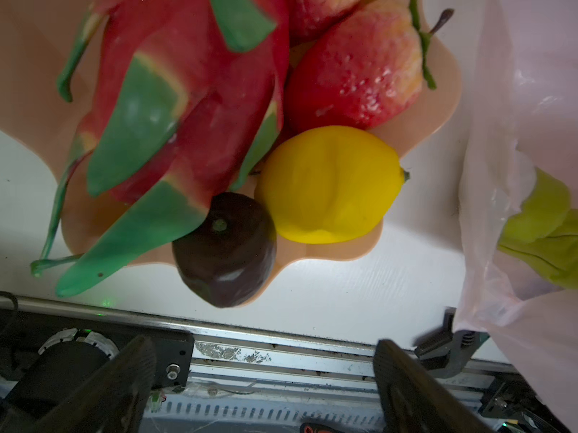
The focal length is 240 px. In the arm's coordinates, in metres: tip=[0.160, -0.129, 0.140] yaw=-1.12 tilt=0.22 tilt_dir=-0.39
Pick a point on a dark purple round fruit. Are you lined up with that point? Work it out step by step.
Dark purple round fruit: at (225, 253)
Spot straight below the gripper: (252, 290)
Error right in the image ~ -0.013 m
Error up in the image ~ 0.023 m
Image right, in the arm's axes = (cos(yaw), sin(yaw)) = (cos(-1.12), sin(-1.12)) = (0.436, -0.900)
Image up, in the arm's axes = (-sin(yaw), cos(yaw)) = (0.900, 0.436)
Move = error right * image right + error up * image up = -0.013 * (0.436, -0.900) + 0.023 * (0.900, 0.436) = (0.015, 0.022) m
Target = tip + move = (0.160, -0.129) + (0.015, 0.022) = (0.175, -0.107) m
Distance to move = sqrt(0.015**2 + 0.022**2) = 0.027 m
Lined up (within 0.02 m)? 0.027 >= 0.02, so no
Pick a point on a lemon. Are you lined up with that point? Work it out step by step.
Lemon: at (331, 181)
Spot straight below the gripper: (252, 290)
Error right in the image ~ 0.041 m
Error up in the image ~ 0.055 m
Image right, in the arm's axes = (cos(yaw), sin(yaw)) = (cos(-1.12), sin(-1.12)) = (0.436, -0.900)
Image up, in the arm's axes = (-sin(yaw), cos(yaw)) = (0.900, 0.436)
Move = error right * image right + error up * image up = 0.041 * (0.436, -0.900) + 0.055 * (0.900, 0.436) = (0.067, -0.013) m
Target = tip + move = (0.160, -0.129) + (0.067, -0.013) = (0.227, -0.142) m
Distance to move = sqrt(0.067**2 + (-0.013)**2) = 0.068 m
Lined up (within 0.02 m)? 0.068 >= 0.02, so no
